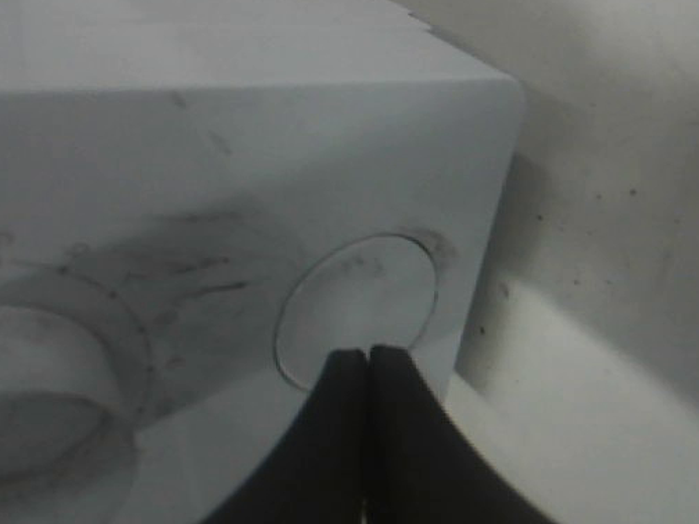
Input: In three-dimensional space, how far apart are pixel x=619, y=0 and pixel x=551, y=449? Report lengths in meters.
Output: approx. 0.097 m
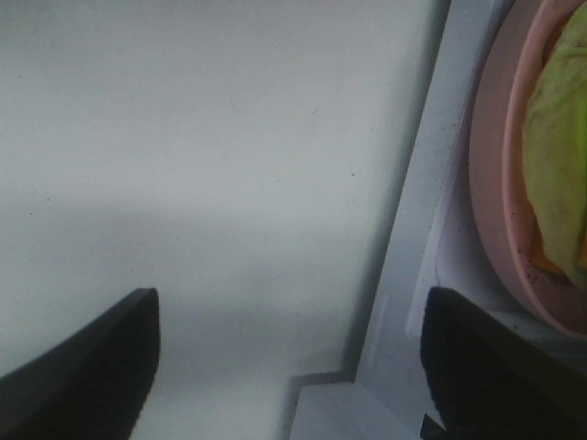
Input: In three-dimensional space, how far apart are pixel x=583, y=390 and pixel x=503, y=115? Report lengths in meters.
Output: approx. 0.145 m
